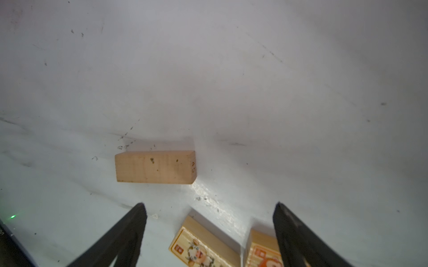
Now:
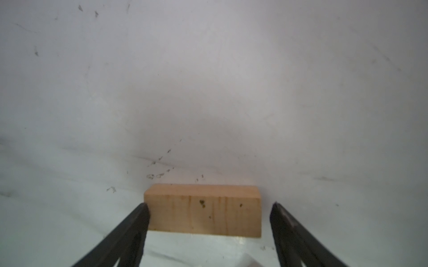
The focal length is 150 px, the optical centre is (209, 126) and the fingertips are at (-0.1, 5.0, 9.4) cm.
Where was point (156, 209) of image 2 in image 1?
[122, 166]
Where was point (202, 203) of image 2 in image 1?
[151, 160]
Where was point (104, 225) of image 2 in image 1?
[91, 184]
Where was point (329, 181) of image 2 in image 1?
[241, 145]
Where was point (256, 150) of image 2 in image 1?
[190, 124]
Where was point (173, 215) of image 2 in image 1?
[134, 170]
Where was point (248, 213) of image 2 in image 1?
[182, 166]
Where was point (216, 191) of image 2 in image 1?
[162, 153]
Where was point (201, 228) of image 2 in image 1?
[152, 179]
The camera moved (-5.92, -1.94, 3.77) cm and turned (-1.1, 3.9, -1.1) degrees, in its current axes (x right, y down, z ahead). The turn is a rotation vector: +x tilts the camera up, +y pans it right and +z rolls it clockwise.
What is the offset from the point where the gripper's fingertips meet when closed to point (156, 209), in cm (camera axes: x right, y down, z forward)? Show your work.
In image 1: (122, 166)
Lens distortion: small
Without the rotation = (122, 166) rotated by (1.1, -3.9, 1.1) degrees = (107, 163)
Parallax in x = 107 - 156 = -49 px
Pixels from centre = 107 - 209 = -102 px
Depth = (focal length * move right - pixels from centre * move ahead) / parallax = (150 * (-5.92) - (-102) * 3.77) / (-49) = (-888 - (-384.54)) / (-49) = -503.46 / (-49) = 10.3 cm
Right of the camera: about -3.6 cm
Down from the camera: about 5.3 cm
Offset = (right, down, depth) - fingertips = (-3.6, 5.3, 10.3) - (-0.1, 5.0, 9.4) = (-3.5, 0.3, 0.9) cm
If I closed now, would that point be between the fingertips? maybe
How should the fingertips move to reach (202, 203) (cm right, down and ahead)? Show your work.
In image 1: (151, 160)
Lens distortion: small
Without the rotation = (151, 160) rotated by (1.1, -3.9, 1.1) degrees = (139, 157)
Parallax in x = 139 - 202 = -63 px
Pixels from centre = 139 - 209 = -70 px
Depth = (focal length * move right - pixels from centre * move ahead) / parallax = (150 * (-5.92) - (-70) * 3.77) / (-63) = (-888 - (-263.9)) / (-63) = -624.1 / (-63) = 9.9 cm
Right of the camera: about -0.5 cm
Down from the camera: about 4.7 cm
Offset = (right, down, depth) - fingertips = (-0.5, 4.7, 9.9) - (-0.1, 5.0, 9.4) = (-0.4, -0.3, 0.5) cm
If I closed now, would that point be between the fingertips? maybe
